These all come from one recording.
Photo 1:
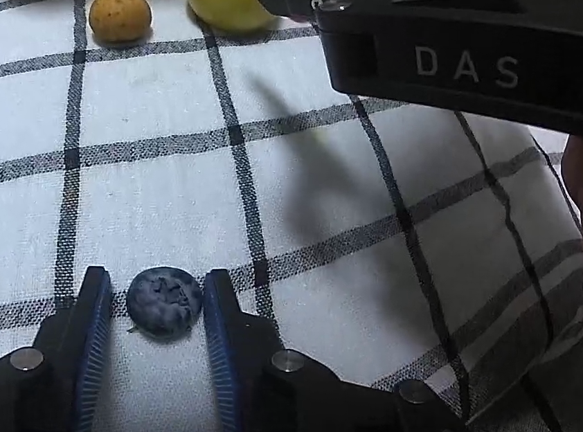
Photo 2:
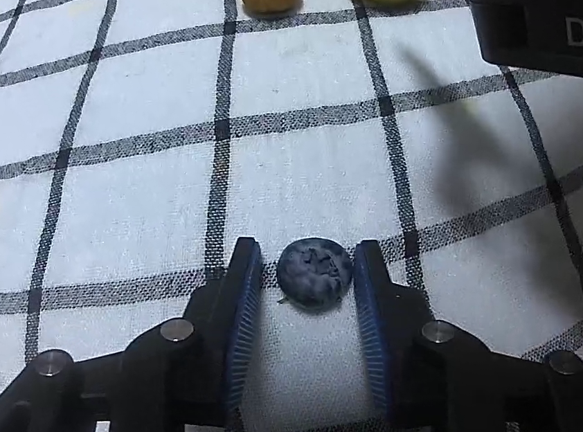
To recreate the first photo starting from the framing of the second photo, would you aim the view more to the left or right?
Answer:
Right.
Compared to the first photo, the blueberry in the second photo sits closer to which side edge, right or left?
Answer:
Right.
